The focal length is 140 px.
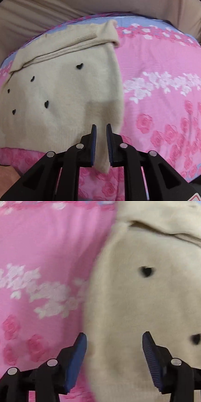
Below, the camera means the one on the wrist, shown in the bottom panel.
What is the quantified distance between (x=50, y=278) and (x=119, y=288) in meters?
0.111

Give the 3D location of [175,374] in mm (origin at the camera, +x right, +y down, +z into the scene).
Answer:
(41, 41, 63)

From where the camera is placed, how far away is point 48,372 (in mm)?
69

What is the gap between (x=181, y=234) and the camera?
0.757 feet

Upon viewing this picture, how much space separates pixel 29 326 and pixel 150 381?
18.8cm

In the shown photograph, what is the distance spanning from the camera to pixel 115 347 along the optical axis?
0.176 metres

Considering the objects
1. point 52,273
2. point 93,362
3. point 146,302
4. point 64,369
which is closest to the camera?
point 64,369

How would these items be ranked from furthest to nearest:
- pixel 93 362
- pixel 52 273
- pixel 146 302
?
pixel 52 273, pixel 146 302, pixel 93 362

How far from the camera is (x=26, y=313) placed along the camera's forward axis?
0.203 m

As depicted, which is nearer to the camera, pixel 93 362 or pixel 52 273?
pixel 93 362

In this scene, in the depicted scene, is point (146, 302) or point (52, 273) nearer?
point (146, 302)

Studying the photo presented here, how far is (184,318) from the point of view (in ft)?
0.609

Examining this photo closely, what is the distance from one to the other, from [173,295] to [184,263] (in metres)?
0.073

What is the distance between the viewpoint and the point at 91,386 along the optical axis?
160 mm

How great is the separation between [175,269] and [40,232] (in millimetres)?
272

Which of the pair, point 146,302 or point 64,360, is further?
point 146,302

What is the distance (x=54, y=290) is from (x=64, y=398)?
6.24 inches

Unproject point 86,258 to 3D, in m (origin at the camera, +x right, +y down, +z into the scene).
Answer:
(-0.025, -0.072, 0.230)

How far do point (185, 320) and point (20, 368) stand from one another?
0.259m

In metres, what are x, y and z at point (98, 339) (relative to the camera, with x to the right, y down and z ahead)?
(-0.003, 0.049, 0.179)

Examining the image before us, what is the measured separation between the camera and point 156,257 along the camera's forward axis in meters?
0.219

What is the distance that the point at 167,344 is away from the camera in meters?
0.175

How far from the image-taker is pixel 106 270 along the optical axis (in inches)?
8.21
